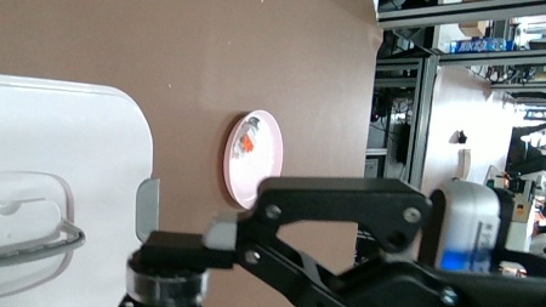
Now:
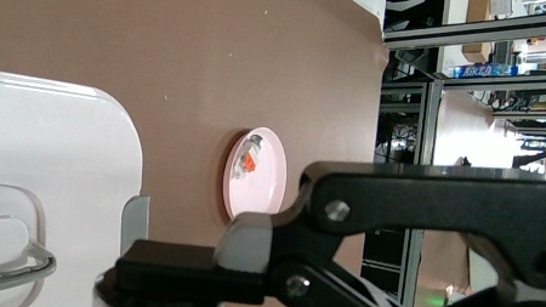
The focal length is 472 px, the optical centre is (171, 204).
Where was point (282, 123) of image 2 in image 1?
[278, 105]
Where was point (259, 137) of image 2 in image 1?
[256, 119]
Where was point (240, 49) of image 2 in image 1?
[238, 37]
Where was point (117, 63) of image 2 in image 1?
[125, 57]
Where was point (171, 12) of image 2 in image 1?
[173, 7]
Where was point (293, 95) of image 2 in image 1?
[288, 77]
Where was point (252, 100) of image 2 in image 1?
[250, 84]
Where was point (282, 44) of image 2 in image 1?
[277, 30]
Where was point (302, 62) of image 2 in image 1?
[298, 46]
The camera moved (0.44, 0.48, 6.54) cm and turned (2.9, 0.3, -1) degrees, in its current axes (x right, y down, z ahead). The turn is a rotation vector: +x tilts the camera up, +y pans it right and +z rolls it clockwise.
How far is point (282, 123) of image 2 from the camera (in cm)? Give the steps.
In image 1: (278, 105)
Lens distortion: small
Without the rotation = (278, 105) rotated by (-2.9, -0.3, 1) degrees = (276, 132)
Shift in y = 132 - 123 = 9 px, too small to triangulate
Depth by eye ≈ 87.8 cm
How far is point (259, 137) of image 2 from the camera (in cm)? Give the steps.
In image 1: (256, 119)
Lens distortion: small
Without the rotation = (256, 119) rotated by (-2.9, -0.3, 1) degrees = (254, 145)
Shift in y = 145 - 137 = 8 px, too small to triangulate
Depth by eye ≈ 78.9 cm
